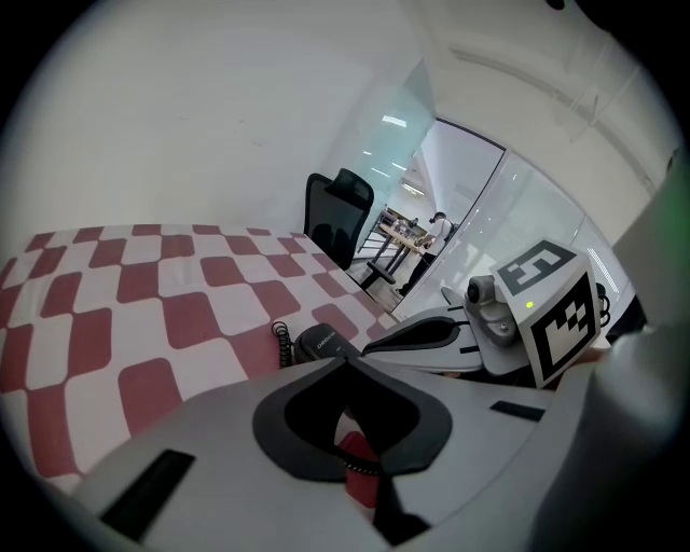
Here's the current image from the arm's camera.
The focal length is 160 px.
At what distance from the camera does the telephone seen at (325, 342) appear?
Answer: About 17.1 cm.
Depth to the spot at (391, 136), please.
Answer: About 120.5 cm.
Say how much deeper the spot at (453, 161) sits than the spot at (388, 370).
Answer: About 183.1 cm.
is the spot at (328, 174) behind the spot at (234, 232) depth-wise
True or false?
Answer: True.
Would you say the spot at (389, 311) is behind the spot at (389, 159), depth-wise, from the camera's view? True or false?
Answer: True.
